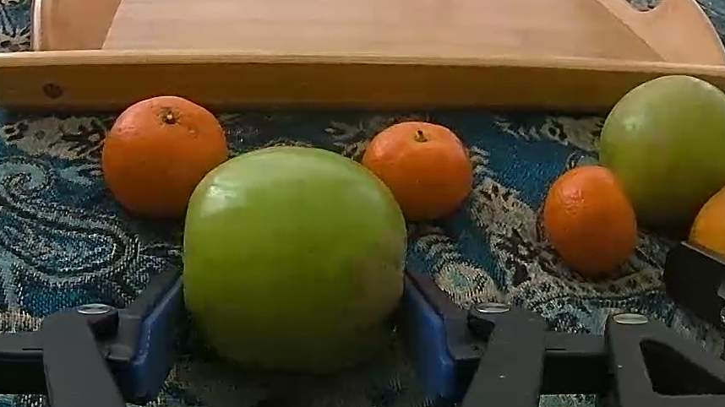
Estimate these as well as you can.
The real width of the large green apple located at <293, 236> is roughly 1.8 inches.
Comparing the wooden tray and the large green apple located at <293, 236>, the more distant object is the wooden tray.
